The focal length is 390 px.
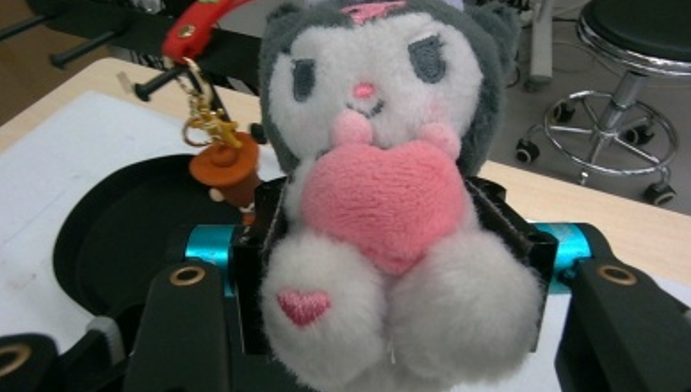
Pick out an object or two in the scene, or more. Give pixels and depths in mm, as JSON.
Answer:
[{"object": "pink heart", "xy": [383, 196], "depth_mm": 69}]

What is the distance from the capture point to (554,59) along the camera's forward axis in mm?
1480

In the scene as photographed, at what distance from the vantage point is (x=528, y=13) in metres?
1.625

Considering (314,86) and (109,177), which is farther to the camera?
(109,177)

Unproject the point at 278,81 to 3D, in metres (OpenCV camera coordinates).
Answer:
(-0.016, -0.028, 0.093)

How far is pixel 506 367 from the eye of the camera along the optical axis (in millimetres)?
65

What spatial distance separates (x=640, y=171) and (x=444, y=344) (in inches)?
45.27

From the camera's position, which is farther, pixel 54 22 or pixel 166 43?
pixel 54 22

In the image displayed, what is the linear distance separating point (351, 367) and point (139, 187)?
369 millimetres

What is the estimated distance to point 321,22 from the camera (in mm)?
90

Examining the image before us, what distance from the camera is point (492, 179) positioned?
0.375 m

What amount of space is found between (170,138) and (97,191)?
10.3 cm

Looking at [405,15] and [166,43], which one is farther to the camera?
[166,43]

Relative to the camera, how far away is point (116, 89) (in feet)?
1.726

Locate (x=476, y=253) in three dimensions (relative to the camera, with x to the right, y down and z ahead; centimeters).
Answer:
(2.3, 1.0, 6.9)

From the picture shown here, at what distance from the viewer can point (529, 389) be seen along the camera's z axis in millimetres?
246

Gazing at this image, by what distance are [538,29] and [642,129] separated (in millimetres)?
571

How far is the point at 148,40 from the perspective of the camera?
19.8 cm
